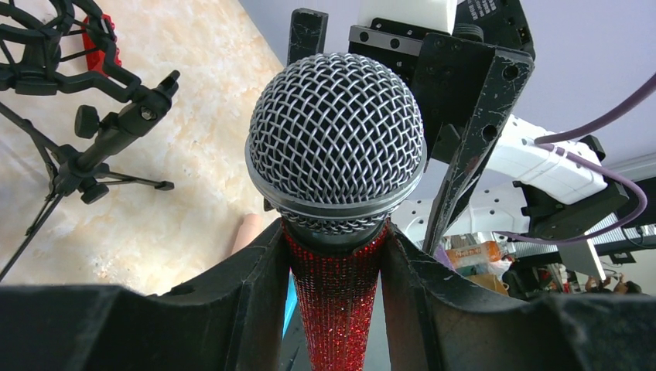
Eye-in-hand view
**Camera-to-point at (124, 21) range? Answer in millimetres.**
429 mm

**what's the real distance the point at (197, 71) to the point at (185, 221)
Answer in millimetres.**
237 mm

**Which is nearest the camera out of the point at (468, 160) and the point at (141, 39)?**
The point at (468, 160)

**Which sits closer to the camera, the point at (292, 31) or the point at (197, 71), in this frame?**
The point at (292, 31)

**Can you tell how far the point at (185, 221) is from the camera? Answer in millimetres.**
417 mm

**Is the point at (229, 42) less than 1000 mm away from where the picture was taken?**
Yes

